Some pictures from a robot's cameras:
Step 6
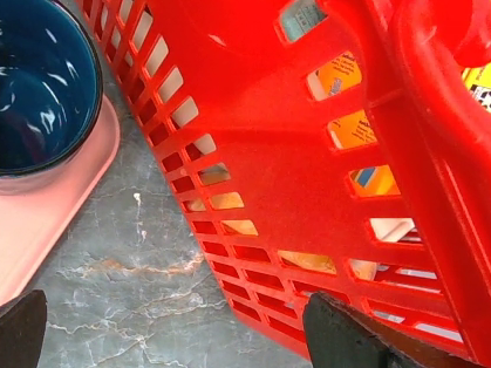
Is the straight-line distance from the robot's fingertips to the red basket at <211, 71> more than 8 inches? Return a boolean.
false

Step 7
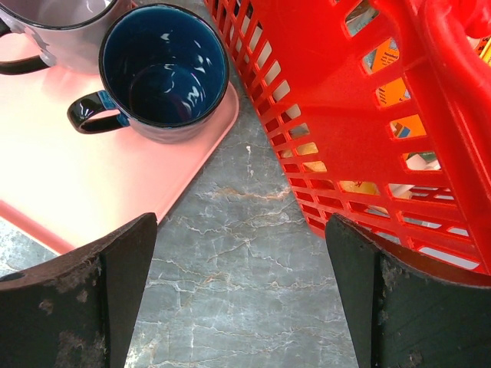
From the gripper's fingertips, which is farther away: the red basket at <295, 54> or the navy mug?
the navy mug

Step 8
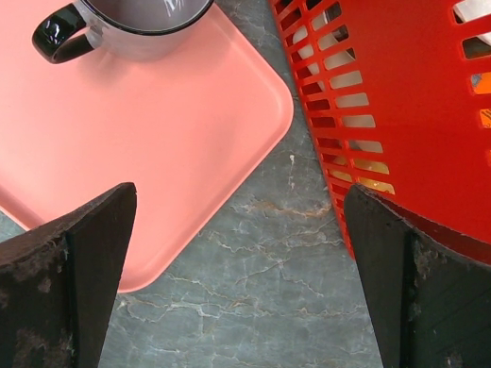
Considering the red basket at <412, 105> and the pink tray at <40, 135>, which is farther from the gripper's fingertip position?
the pink tray

